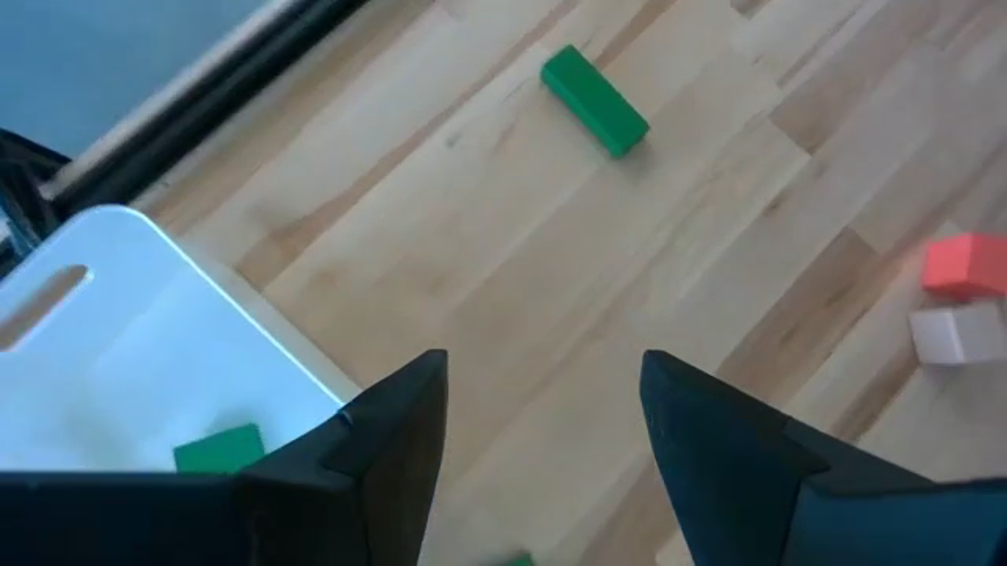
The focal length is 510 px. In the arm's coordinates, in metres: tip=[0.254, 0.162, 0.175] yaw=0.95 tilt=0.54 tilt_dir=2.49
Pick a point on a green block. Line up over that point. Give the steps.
Green block: at (217, 448)
Spot straight below the gripper: (518, 383)
Offset right in the image: about -0.155 m
Offset up in the image: about -0.034 m
Image right, in the arm's axes = (cos(yaw), sin(yaw)) = (cos(0.95), sin(0.95)) = (0.582, 0.813)
Image up, in the arm's axes = (-sin(yaw), cos(yaw)) = (-0.813, 0.582)
Move = offset right * image right + offset up * image up = -0.155 * (0.582, 0.813) + (-0.034) * (-0.813, 0.582) = (-0.063, -0.146) m
Target = tip + move = (0.254, 0.162) + (-0.063, -0.146) = (0.191, 0.016) m
Distance to move = sqrt((-0.063)^2 + (-0.146)^2) = 0.159 m
Lined up before the move (within 0.02 m)? 0.159 >= 0.02, so no
